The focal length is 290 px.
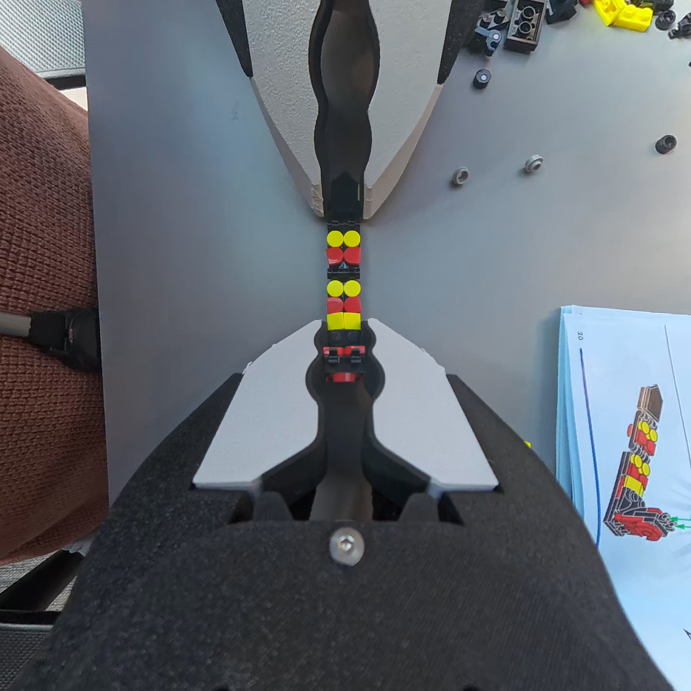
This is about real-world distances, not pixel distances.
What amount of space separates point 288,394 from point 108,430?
121 mm

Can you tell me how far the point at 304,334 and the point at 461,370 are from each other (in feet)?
0.27

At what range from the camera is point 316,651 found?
39mm

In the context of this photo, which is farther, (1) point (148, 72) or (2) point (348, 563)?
(1) point (148, 72)

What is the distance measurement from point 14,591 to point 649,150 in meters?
0.61

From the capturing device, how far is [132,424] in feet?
0.48

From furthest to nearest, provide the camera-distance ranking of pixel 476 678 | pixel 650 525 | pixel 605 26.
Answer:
pixel 605 26
pixel 650 525
pixel 476 678

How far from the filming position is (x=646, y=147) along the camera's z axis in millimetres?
148

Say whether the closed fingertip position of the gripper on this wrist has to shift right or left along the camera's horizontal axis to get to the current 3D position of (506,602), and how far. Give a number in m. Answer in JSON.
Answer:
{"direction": "right", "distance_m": 0.025}

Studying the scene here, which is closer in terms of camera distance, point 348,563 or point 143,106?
point 348,563

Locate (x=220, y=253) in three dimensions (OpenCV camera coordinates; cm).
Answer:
(-6.4, -4.7, 14.9)

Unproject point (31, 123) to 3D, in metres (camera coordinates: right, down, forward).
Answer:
(-0.144, -0.102, 0.133)

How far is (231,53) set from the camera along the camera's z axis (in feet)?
0.50

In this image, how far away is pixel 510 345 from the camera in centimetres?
14.5

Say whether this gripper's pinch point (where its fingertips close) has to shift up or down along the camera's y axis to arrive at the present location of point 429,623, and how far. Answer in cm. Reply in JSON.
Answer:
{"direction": "down", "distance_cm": 5.0}

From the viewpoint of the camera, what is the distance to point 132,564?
5.0 centimetres

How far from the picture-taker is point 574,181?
148mm

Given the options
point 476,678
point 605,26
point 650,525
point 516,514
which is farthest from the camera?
point 605,26

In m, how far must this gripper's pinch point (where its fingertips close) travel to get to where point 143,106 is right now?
0.16

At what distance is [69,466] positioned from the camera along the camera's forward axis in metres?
0.16

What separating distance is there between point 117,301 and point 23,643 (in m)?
0.31

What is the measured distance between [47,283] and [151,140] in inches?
3.47

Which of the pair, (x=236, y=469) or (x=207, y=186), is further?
(x=207, y=186)

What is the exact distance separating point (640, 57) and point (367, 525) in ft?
0.83

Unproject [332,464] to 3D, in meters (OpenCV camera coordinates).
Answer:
(-0.007, 0.059, 0.143)

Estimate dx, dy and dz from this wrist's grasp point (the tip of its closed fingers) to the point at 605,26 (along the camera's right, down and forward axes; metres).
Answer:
(0.136, -0.156, 0.008)

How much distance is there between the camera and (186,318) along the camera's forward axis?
148 mm
